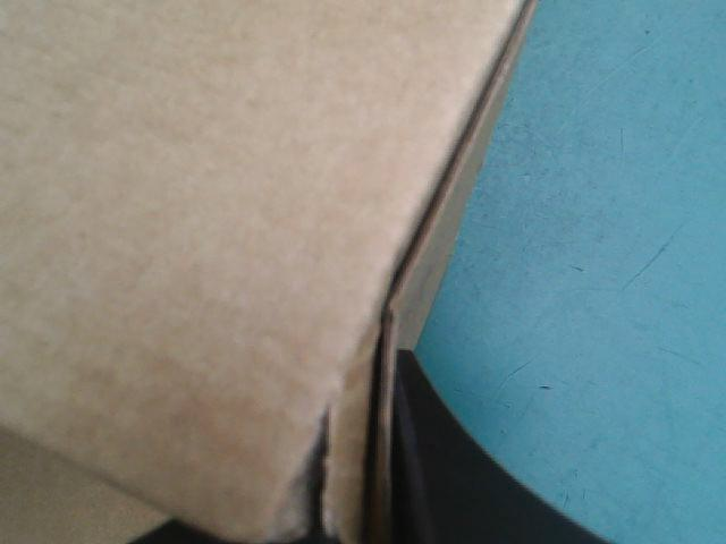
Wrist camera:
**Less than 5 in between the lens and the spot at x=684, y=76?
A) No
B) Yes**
A)

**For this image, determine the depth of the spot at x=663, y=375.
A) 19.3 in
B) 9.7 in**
B)

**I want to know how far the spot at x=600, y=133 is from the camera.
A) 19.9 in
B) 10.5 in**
B)

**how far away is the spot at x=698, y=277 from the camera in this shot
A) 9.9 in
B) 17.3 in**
A)

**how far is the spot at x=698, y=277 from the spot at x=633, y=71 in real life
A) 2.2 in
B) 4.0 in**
B)

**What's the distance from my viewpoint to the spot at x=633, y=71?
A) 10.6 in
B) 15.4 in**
A)

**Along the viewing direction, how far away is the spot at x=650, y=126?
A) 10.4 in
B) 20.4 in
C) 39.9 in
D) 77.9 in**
A)

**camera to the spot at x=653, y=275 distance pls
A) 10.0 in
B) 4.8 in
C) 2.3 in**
A)

